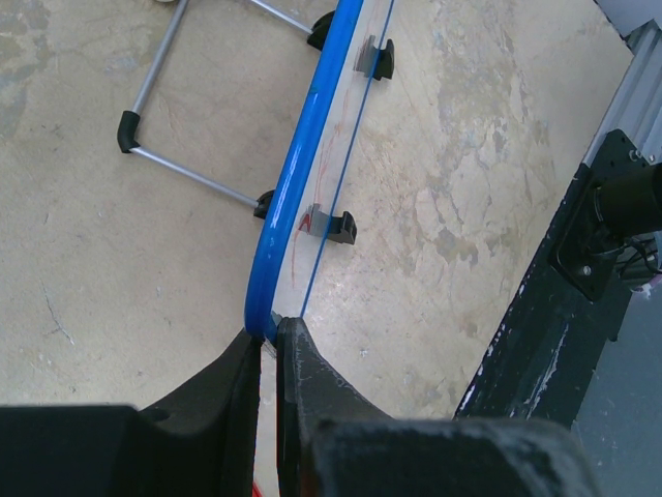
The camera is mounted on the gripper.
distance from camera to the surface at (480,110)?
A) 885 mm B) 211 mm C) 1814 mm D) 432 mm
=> D
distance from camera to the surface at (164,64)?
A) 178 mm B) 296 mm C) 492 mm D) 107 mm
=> B
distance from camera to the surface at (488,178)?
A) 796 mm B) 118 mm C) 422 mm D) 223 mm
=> C
